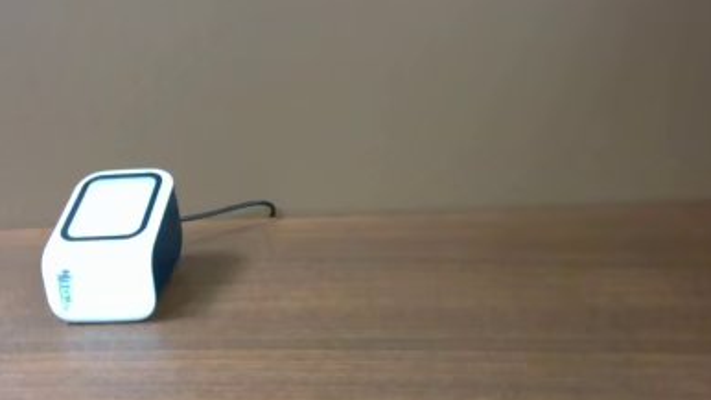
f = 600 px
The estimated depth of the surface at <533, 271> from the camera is 0.50 metres.
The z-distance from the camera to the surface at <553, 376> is 0.38 metres.
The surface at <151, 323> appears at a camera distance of 0.46 metres.
